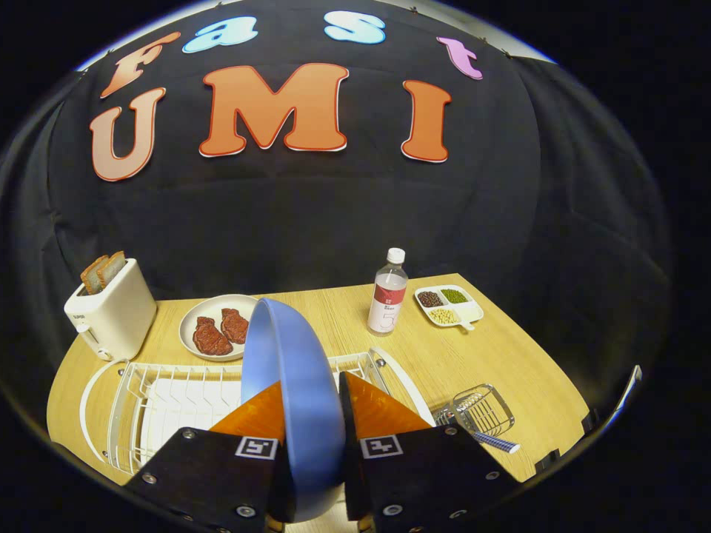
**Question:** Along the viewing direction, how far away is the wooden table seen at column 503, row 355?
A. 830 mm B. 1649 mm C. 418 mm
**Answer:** C. 418 mm

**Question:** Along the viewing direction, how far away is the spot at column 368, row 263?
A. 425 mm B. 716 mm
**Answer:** B. 716 mm

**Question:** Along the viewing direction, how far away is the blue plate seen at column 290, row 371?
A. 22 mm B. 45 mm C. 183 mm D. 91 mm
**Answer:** D. 91 mm

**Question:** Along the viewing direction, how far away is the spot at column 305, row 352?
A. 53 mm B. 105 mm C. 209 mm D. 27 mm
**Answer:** B. 105 mm

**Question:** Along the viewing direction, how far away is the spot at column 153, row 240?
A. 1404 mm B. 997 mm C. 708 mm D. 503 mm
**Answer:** D. 503 mm

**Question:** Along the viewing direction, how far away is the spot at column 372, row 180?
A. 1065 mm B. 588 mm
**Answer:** B. 588 mm

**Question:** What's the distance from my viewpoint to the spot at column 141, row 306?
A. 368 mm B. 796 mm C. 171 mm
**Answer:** A. 368 mm

